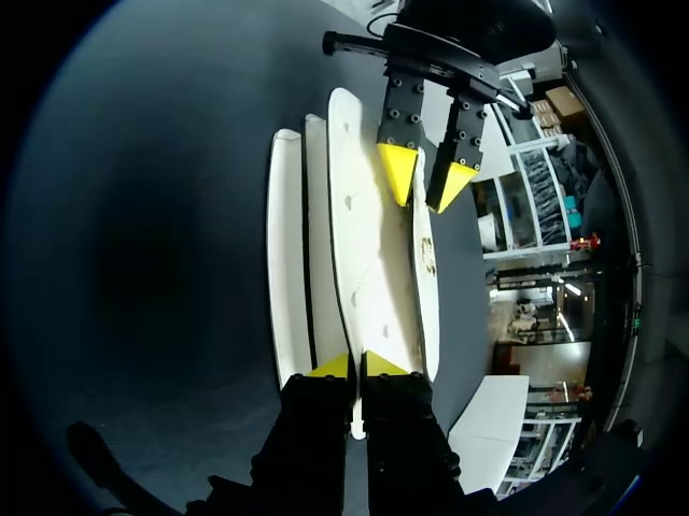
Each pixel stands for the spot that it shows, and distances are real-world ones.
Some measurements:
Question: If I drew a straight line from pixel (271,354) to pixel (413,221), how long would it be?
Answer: 124 mm

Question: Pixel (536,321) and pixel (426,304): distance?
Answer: 3844 mm

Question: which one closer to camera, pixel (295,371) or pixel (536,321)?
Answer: pixel (295,371)

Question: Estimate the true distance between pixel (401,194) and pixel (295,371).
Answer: 133 mm

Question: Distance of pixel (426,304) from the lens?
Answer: 152 mm

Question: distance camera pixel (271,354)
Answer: 129 mm

